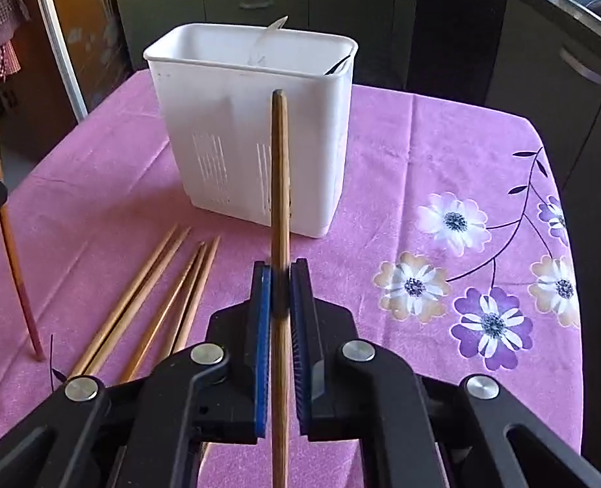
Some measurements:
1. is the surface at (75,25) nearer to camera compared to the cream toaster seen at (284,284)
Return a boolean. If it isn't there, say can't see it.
can't see it
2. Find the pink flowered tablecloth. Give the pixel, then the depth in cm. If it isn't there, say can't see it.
(414,154), 41.2 cm
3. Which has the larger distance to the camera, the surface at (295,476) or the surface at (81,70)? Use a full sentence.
From the camera's viewpoint, the farther of the surface at (295,476) and the surface at (81,70) is the surface at (81,70).
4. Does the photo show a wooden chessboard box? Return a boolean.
false
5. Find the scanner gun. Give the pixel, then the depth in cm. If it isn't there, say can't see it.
can't see it
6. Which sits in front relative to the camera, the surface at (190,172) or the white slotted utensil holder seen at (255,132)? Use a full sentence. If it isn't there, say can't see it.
Measured from the camera, the closer of the surface at (190,172) and the white slotted utensil holder seen at (255,132) is the white slotted utensil holder seen at (255,132).
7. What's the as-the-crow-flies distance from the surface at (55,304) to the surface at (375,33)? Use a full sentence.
Measured in 3D, the distance from the surface at (55,304) to the surface at (375,33) is 184.3 cm.
